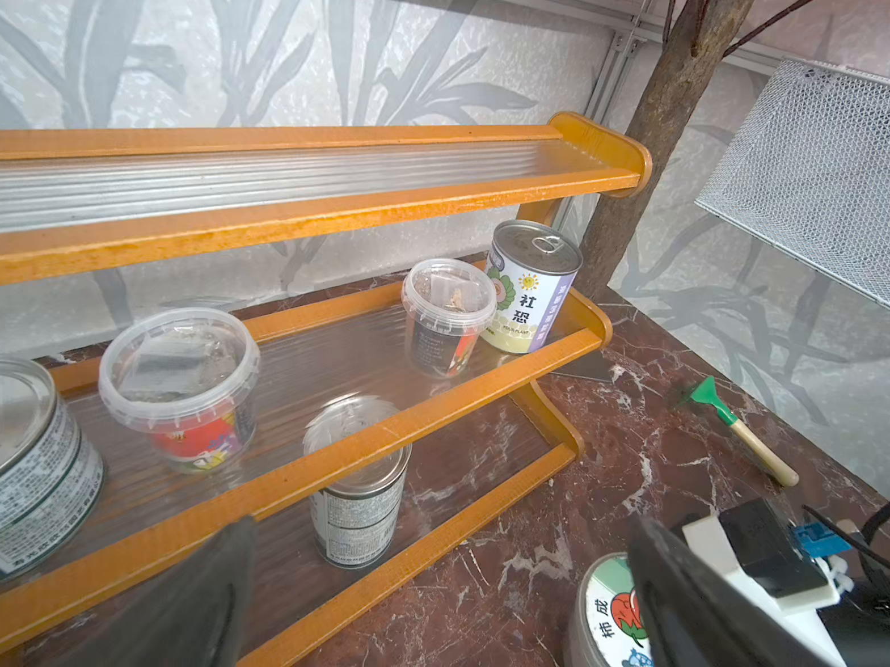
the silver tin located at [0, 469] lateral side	left
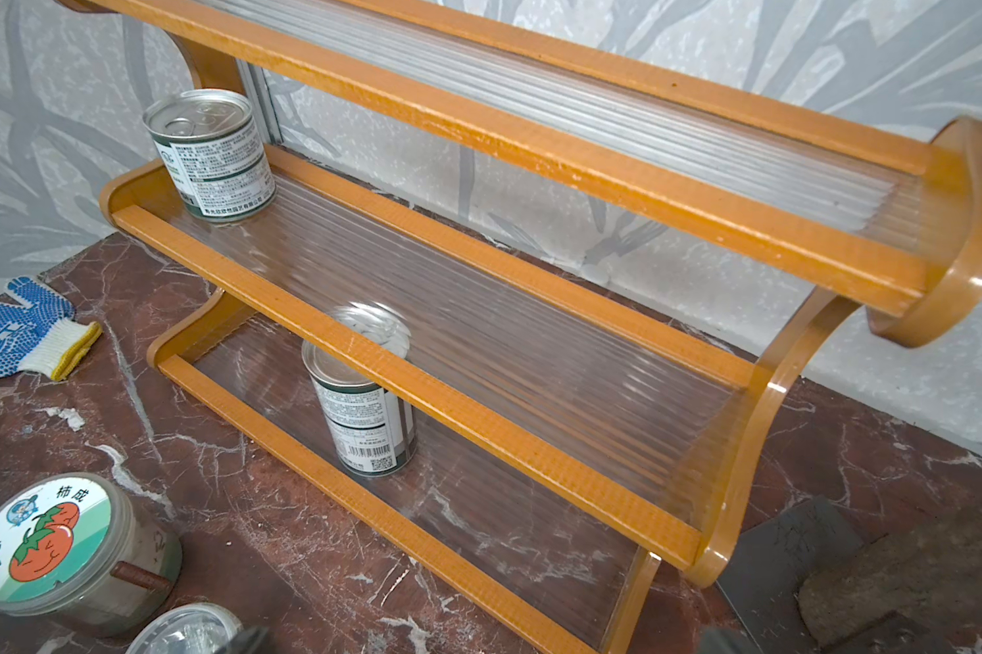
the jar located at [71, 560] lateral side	left
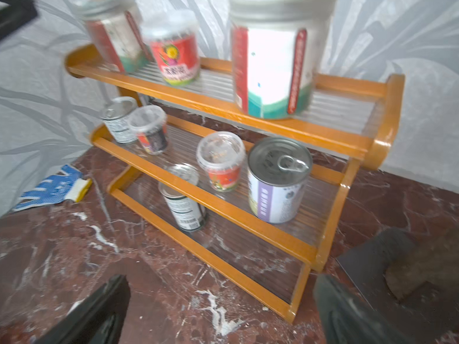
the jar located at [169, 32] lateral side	left
